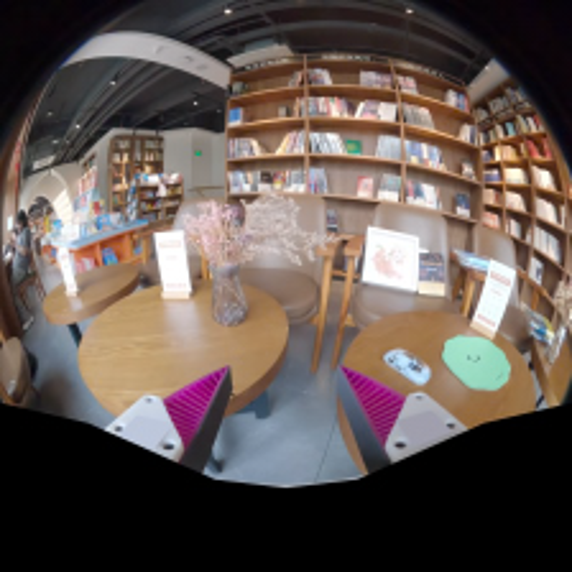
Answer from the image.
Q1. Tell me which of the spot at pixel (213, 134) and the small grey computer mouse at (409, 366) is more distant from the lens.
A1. Probably the spot at pixel (213, 134).

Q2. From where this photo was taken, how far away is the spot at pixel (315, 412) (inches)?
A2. The depth is 33.8 in.

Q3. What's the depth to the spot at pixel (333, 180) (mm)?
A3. Looks like 2040 mm.

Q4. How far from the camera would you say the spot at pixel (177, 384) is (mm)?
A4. It's roughly 342 mm from the lens.

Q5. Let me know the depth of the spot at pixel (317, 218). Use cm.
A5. About 117.0 cm.

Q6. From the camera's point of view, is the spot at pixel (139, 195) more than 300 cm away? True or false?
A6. True.

